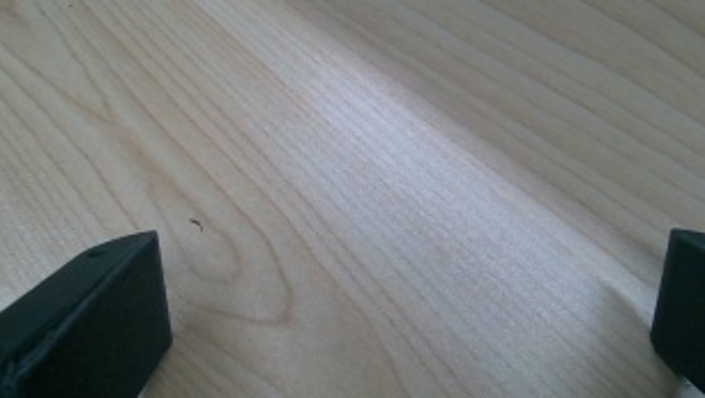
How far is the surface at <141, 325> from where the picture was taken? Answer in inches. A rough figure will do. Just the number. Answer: 3
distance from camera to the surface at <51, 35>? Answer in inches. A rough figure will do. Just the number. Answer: 5
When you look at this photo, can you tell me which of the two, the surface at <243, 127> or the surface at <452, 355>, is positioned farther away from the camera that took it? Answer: surface at <243, 127>
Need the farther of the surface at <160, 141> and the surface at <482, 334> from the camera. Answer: surface at <160, 141>
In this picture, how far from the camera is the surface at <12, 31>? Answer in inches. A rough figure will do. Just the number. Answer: 5
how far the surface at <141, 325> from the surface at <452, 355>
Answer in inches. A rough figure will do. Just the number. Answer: 2
